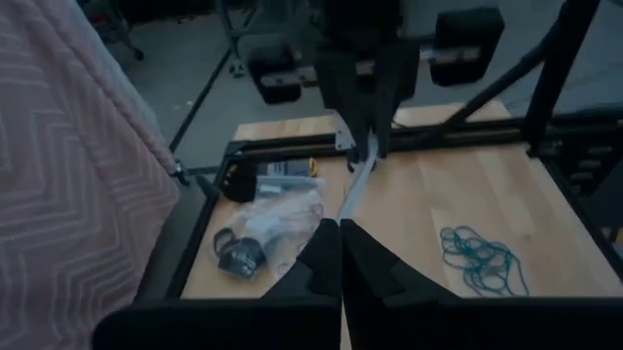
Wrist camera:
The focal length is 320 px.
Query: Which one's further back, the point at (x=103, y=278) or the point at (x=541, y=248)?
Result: the point at (x=103, y=278)
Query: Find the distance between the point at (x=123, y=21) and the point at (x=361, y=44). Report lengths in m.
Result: 5.044 m
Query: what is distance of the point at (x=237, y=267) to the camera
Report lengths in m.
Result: 0.567 m
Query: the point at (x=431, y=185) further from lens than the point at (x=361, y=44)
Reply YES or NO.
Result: YES
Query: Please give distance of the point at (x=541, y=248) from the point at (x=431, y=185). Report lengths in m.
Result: 0.221 m
